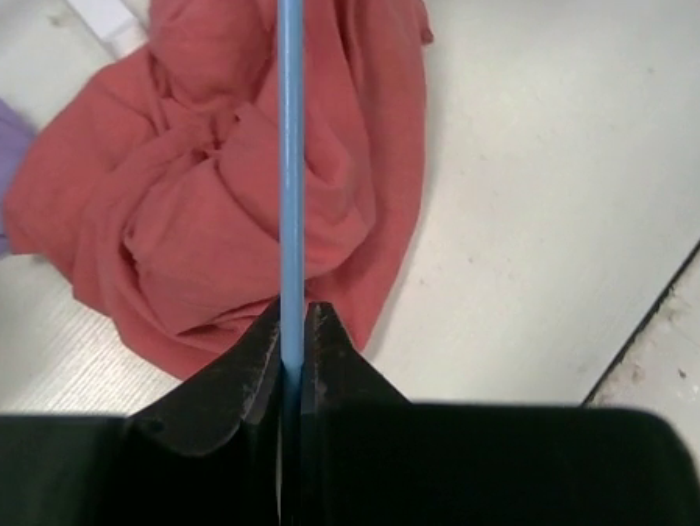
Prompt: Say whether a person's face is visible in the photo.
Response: No, no face is visible.

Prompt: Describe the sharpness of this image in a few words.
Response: Slightly soft and low-detail.

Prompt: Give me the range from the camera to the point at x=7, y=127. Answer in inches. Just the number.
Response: 15

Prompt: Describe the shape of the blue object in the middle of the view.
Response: It is a long, thin, straight rod.

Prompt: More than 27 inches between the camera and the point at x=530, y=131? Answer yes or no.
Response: No

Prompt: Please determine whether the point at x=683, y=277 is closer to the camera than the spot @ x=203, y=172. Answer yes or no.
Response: No

